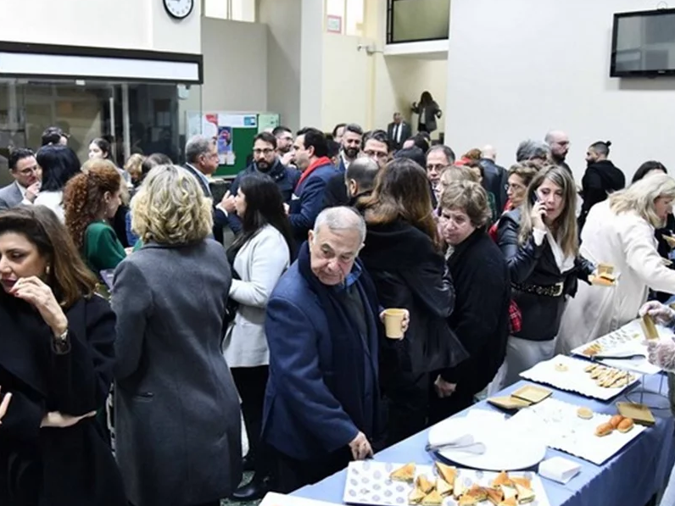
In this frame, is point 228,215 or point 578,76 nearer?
point 228,215

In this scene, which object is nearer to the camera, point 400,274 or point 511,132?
point 400,274

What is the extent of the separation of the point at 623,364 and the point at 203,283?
1722mm

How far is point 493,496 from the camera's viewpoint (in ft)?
5.99

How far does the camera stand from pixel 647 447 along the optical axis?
2.38 metres

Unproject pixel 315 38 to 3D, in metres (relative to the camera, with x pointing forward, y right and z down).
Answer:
(12.53, -0.40, -3.69)

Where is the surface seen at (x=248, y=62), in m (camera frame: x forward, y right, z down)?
(12.87, -1.61, -3.40)

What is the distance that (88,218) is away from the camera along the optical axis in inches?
116

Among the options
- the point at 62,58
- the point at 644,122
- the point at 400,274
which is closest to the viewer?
the point at 400,274

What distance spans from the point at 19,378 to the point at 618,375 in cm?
211

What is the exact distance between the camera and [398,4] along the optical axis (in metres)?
13.2

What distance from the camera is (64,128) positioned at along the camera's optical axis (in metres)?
8.21

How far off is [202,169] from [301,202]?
2.11 ft

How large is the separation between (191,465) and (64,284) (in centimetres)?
74

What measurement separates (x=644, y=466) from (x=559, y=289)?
1.01 m

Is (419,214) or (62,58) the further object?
(62,58)

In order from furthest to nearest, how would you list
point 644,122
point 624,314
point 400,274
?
point 644,122
point 624,314
point 400,274

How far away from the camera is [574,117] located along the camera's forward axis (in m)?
9.75

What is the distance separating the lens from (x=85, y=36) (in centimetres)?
806

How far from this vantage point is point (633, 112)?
9.27 metres

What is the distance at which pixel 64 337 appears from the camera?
1695 millimetres

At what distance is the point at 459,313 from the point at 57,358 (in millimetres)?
1751

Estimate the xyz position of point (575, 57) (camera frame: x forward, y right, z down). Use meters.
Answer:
(9.68, 3.05, -2.52)
